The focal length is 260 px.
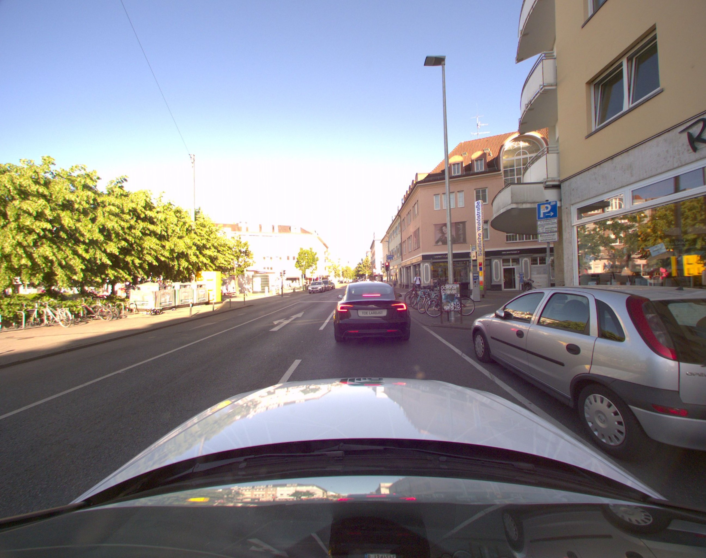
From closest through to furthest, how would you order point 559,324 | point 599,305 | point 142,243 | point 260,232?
point 599,305
point 559,324
point 142,243
point 260,232

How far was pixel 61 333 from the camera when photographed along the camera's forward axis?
30.0 feet

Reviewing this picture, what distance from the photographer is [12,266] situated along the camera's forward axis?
380 inches

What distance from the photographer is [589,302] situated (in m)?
2.62

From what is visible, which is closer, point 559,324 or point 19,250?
point 559,324

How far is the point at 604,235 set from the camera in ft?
26.9

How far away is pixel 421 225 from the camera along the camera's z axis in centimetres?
2738

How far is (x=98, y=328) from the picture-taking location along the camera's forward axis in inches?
390

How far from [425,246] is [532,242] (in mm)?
9466

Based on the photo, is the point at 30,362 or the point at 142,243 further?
the point at 142,243

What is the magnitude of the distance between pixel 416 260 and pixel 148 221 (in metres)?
23.7

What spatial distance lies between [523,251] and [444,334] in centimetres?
2169

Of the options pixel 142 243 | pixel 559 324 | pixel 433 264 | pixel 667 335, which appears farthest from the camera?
pixel 433 264

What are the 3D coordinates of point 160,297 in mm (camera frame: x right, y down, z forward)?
(-10808, 1063, 14438)

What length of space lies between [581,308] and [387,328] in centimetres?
358

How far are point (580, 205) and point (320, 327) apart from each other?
28.5 feet

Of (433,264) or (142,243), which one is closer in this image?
(142,243)

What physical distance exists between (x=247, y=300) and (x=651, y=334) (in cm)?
2422

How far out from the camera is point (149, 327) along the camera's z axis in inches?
399

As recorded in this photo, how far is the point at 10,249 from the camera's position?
9187mm

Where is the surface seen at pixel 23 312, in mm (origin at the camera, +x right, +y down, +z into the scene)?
(-12269, 1255, 9682)

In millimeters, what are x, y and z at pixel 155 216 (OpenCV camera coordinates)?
(-11663, -3450, 15251)

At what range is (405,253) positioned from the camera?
1500 inches
